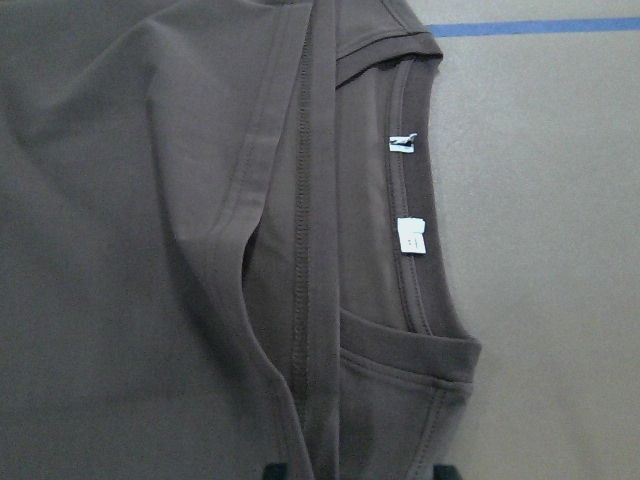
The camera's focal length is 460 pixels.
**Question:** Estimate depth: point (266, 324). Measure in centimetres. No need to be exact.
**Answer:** Approx. 22 centimetres

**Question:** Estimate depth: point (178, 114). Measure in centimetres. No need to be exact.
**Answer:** Approx. 27 centimetres

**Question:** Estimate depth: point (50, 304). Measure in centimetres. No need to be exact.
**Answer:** Approx. 23 centimetres

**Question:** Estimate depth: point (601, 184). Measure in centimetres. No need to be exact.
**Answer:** Approx. 24 centimetres

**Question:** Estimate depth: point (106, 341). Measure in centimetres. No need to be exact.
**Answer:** Approx. 22 centimetres

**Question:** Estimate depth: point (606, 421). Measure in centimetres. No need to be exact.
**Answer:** Approx. 20 centimetres

